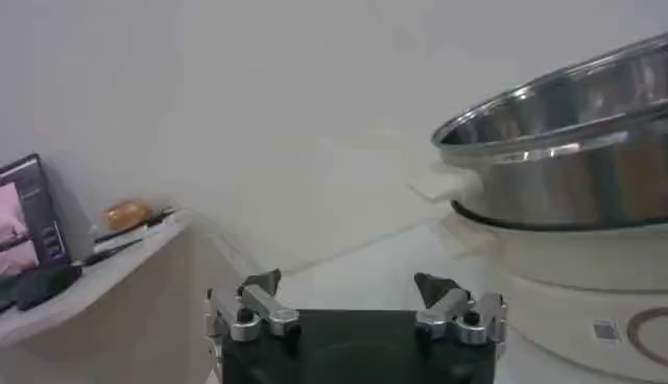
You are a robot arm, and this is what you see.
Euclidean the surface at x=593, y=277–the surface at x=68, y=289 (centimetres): 64.2
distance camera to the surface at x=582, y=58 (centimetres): 62.3
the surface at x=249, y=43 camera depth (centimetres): 65.0
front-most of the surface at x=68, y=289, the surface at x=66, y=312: surface at x=66, y=312
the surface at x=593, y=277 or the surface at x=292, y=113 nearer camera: surface at x=593, y=277
